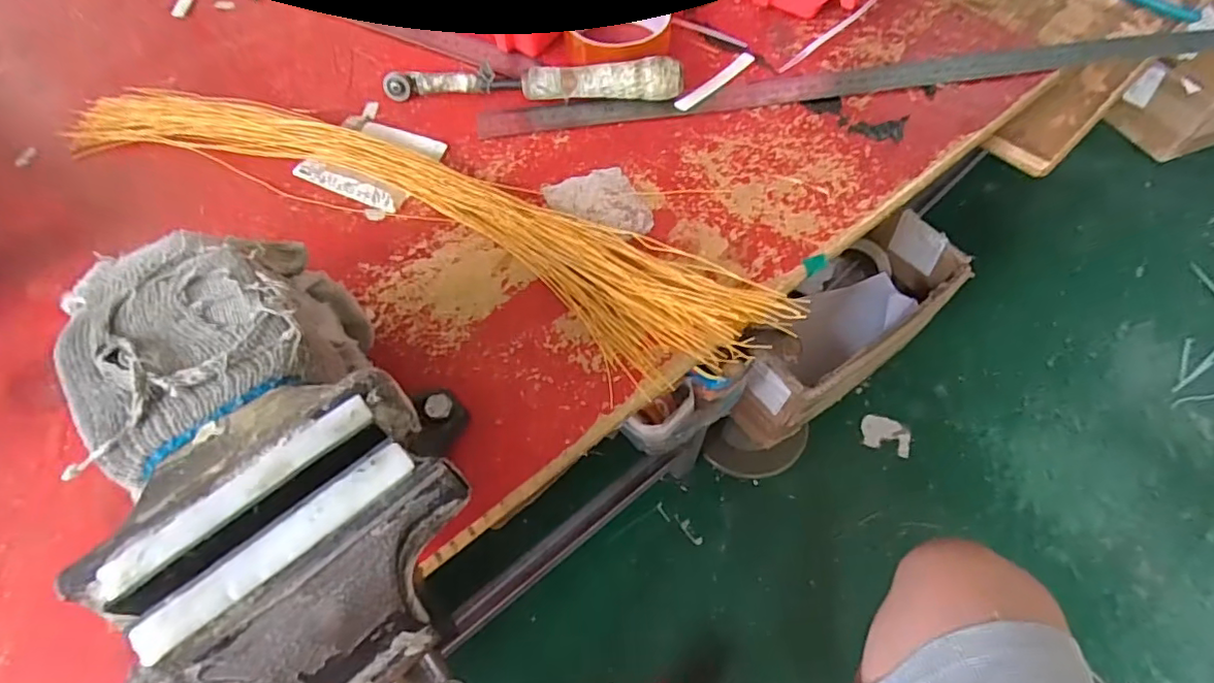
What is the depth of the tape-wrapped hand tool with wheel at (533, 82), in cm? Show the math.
Edges: (383, 79), (683, 79)
Physical span ≈ 22.4 cm
Apparent span = 683 - 383 = 300 px
Focal length ≈ 590 px
Distance = focal length * physical span / apparent span = 590 * 22.4 / 300 = 44.1 cm
